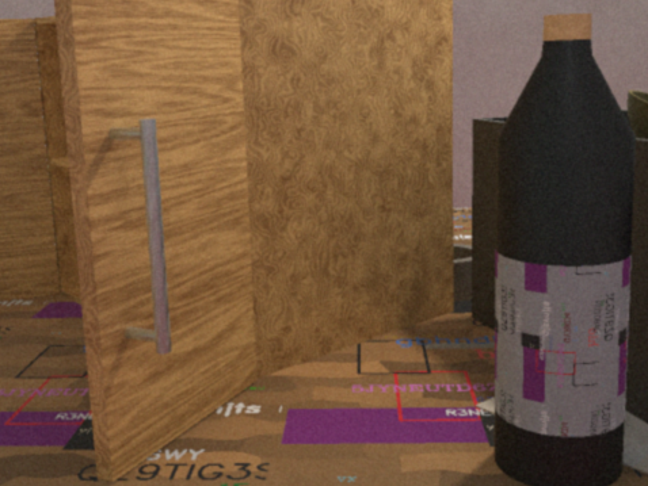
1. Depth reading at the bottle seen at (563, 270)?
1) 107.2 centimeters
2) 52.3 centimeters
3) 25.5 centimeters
2)
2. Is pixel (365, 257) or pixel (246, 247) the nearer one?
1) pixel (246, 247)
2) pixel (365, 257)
1)
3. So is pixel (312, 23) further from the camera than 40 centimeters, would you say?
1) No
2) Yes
2)
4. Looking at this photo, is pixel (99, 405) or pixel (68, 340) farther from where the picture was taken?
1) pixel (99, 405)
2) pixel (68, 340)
2)
